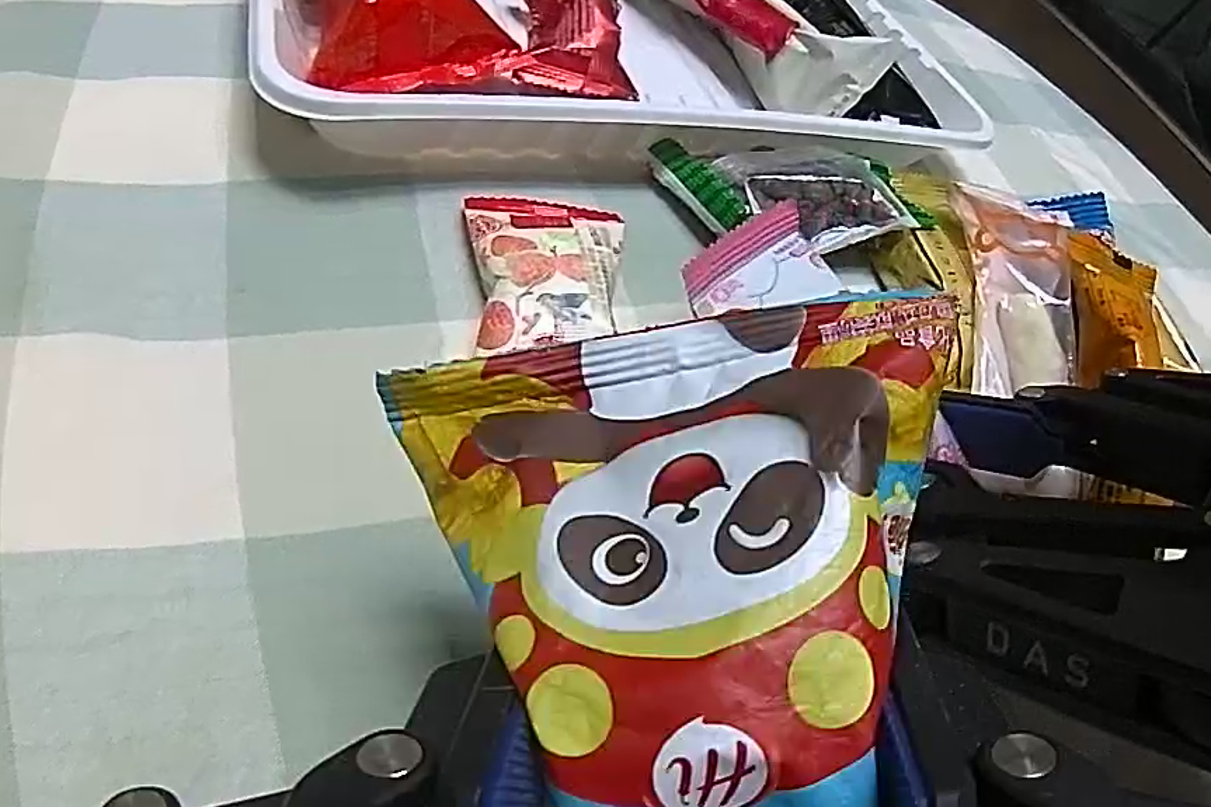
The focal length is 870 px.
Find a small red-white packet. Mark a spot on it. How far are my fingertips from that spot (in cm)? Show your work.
Where the fingertips would meet: pixel (703, 598), depth ≈ 13.1 cm
Small red-white packet: pixel (546, 258), depth ≈ 24.0 cm
Ahead = object depth - fingertip depth = 24.0 - 13.1 = 10.9 cm
Right of the fingertips ≈ -4.4 cm
Down from the fingertips ≈ -6.6 cm
Straight-line distance = √(ahead² + right² + down²) = √(10.9² + (-4.4)² + (-6.6)²) = 13.5 cm
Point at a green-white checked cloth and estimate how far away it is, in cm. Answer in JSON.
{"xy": [9, 480], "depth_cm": 14.9}
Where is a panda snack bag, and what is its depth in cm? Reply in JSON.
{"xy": [671, 519], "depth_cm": 9.6}
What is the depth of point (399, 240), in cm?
24.1
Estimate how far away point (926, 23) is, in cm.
53.1
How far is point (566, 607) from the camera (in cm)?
9.3
